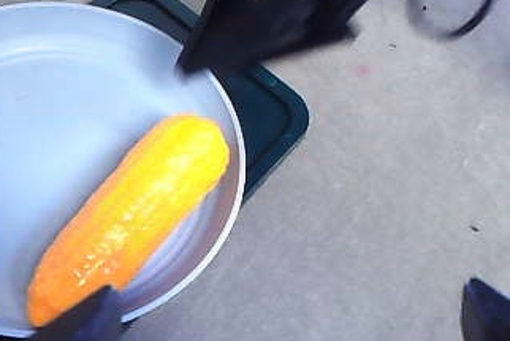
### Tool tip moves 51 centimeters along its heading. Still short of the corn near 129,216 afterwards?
No.

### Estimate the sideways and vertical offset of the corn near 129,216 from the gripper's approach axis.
Left: 8.3 centimeters, then down: 9.5 centimeters.

